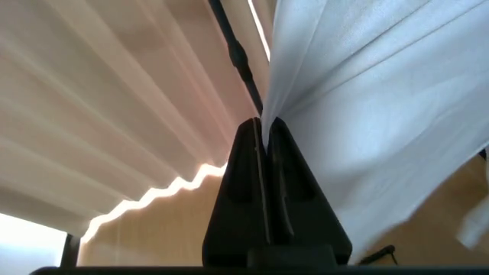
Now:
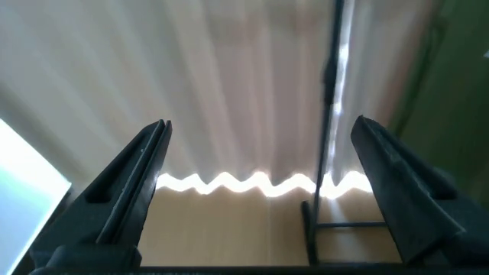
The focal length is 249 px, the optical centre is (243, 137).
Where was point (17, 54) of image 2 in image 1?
out of view
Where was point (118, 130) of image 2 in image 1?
[86, 162]
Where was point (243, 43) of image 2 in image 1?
[161, 45]
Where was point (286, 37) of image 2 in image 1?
[198, 26]
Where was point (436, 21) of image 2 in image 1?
out of view
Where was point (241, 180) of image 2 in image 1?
[219, 164]
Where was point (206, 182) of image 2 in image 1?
[189, 177]
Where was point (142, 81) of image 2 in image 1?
[86, 111]
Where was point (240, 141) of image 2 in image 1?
[202, 131]
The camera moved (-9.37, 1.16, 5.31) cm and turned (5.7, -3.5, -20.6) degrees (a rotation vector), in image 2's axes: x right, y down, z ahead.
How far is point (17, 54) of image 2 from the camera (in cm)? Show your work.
In image 1: out of view, so can't triangulate
Depth by eye ≈ 77.3 cm
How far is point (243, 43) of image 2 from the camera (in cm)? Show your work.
In image 1: (161, 45)
Lens distortion: small
Without the rotation = (161, 45) rotated by (-5.7, 3.5, 20.6) degrees = (211, 54)
Disparity in x = 211 − 243 = -32 px
Pixels from centre = 211 − 243 = -32 px
Depth = (focal length × move right − pixels from centre × move ahead) ÷ disparity = (249 × (-9.37) − (-32) × 5.31) ÷ (-32) = (-2333.13 − (-169.92)) ÷ (-32) = -2163.21 ÷ (-32) = 67.6 cm
